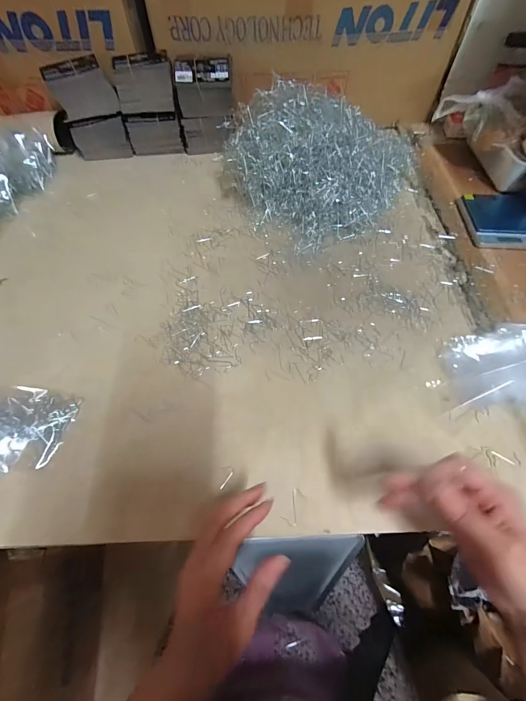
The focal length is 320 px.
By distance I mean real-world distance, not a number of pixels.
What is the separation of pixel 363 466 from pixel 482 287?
0.347m

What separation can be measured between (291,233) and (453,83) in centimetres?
51.6

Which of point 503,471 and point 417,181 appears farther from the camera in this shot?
point 417,181

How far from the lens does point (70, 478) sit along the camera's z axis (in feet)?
1.140

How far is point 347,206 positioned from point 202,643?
569 mm

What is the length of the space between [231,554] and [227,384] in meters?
0.197

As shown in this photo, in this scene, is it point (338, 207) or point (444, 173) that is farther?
point (444, 173)

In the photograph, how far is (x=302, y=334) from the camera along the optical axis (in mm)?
445

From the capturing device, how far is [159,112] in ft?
2.025

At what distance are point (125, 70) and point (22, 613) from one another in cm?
96.8

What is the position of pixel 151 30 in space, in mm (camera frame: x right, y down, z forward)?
(-201, -575, 578)

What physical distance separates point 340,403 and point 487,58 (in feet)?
2.527

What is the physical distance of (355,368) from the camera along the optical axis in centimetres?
41.7

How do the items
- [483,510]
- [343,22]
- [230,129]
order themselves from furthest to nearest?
[343,22], [230,129], [483,510]

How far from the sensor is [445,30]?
0.603 meters

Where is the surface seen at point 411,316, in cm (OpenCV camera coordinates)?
(21.3, -4.9, 46.1)

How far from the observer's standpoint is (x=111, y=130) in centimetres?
62.5

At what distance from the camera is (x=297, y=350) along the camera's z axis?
0.430 meters

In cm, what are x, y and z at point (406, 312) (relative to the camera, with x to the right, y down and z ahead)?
(20.8, -5.4, 46.5)

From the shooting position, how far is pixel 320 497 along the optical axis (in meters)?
0.338

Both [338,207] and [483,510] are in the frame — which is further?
[338,207]

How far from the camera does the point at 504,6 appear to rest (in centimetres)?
57.6

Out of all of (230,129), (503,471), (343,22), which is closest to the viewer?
(503,471)
